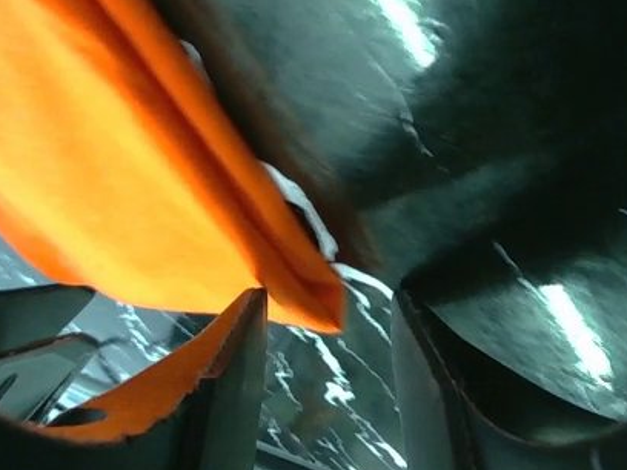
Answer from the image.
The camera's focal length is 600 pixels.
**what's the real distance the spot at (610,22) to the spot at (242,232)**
94 mm.

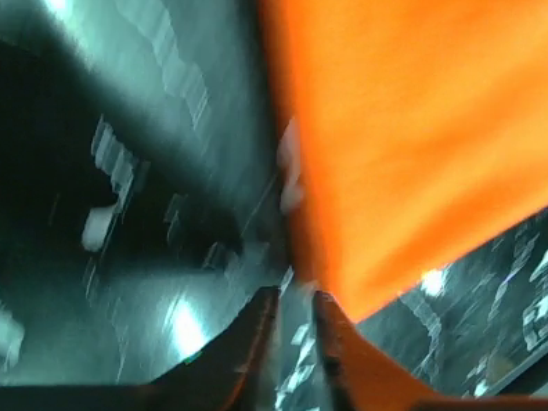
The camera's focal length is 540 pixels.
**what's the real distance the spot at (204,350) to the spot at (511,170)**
136 mm.

